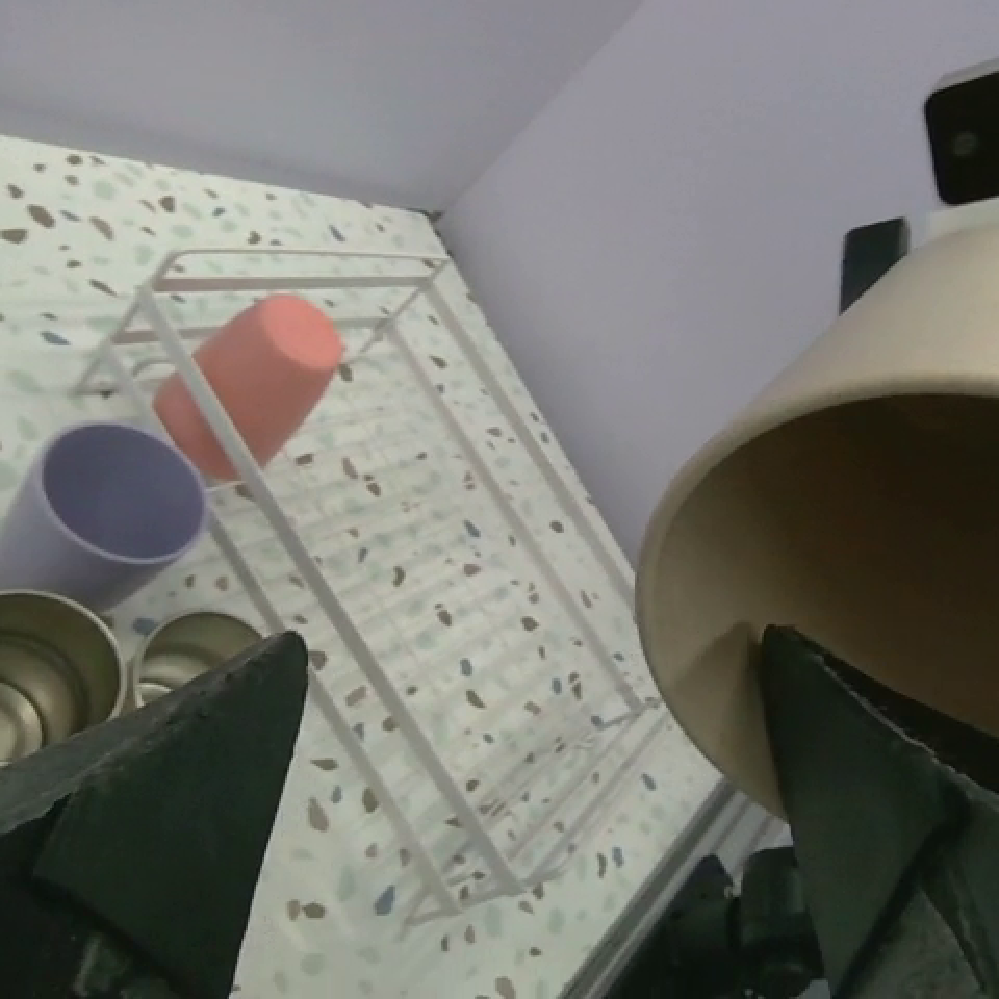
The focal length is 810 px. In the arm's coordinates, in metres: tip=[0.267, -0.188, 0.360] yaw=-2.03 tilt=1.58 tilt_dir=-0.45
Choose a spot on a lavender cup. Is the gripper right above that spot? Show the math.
Lavender cup: at (105, 510)
Where the gripper would land: (534, 639)
Error right in the picture ≈ -0.043 m
Error up in the picture ≈ 0.207 m
Picture right, in the arm's axes = (cos(yaw), sin(yaw)) = (cos(-2.03), sin(-2.03)) = (-0.443, -0.896)
Picture up, in the arm's axes = (-sin(yaw), cos(yaw)) = (0.896, -0.443)
Move = error right × picture right + error up × picture up = -0.043 × (-0.443, -0.896) + 0.207 × (0.896, -0.443) = (0.205, -0.053) m
Goal = tip + move = (0.267, -0.188) + (0.205, -0.053) = (0.472, -0.241) m
Distance to move = √(0.205² + (-0.053)²) = 0.212 m
Lined up (within 0.02 m)? 0.212 ≥ 0.02, so no
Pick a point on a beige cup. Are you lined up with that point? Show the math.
Beige cup: at (975, 490)
Where the gripper would land: (534, 639)
Error right in the picture ≈ 0.086 m
Error up in the picture ≈ 0.051 m
Picture right, in the arm's axes = (cos(yaw), sin(yaw)) = (cos(-2.03), sin(-2.03)) = (-0.443, -0.896)
Picture up, in the arm's axes = (-sin(yaw), cos(yaw)) = (0.896, -0.443)
Move = error right × picture right + error up × picture up = 0.086 × (-0.443, -0.896) + 0.051 × (0.896, -0.443) = (0.008, -0.100) m
Goal = tip + move = (0.267, -0.188) + (0.008, -0.100) = (0.275, -0.288) m
Distance to move = √(0.008² + (-0.100)²) = 0.100 m
Lined up (within 0.02 m)? 0.100 ≥ 0.02, so no
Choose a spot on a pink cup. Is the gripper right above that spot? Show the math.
Pink cup: at (271, 363)
Where the gripper would land: (534, 639)
Error right in the picture ≈ -0.013 m
Error up in the picture ≈ 0.272 m
Picture right, in the arm's axes = (cos(yaw), sin(yaw)) = (cos(-2.03), sin(-2.03)) = (-0.443, -0.896)
Picture up, in the arm's axes = (-sin(yaw), cos(yaw)) = (0.896, -0.443)
Move = error right × picture right + error up × picture up = -0.013 × (-0.443, -0.896) + 0.272 × (0.896, -0.443) = (0.249, -0.109) m
Goal = tip + move = (0.267, -0.188) + (0.249, -0.109) = (0.516, -0.297) m
Distance to move = √(0.249² + (-0.109)²) = 0.272 m
Lined up (within 0.02 m)? 0.272 ≥ 0.02, so no
